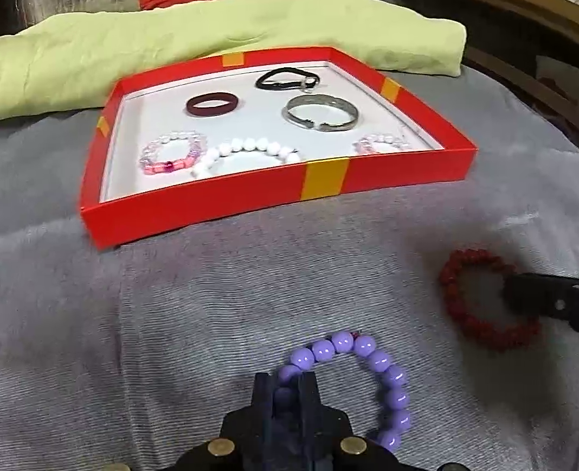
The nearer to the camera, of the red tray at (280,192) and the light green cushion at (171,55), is the red tray.
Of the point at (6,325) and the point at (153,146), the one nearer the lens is the point at (6,325).
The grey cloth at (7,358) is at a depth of 5in.
